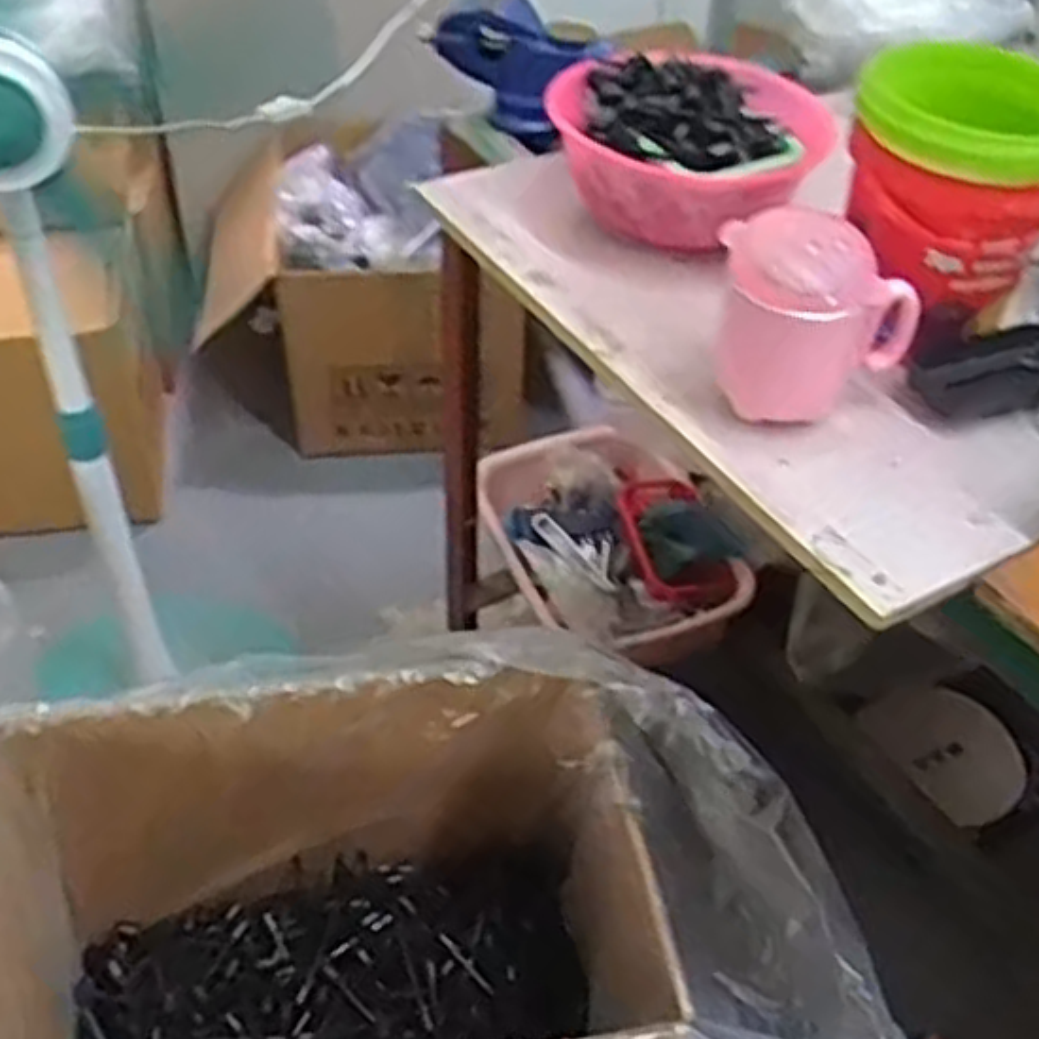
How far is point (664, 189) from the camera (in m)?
0.798
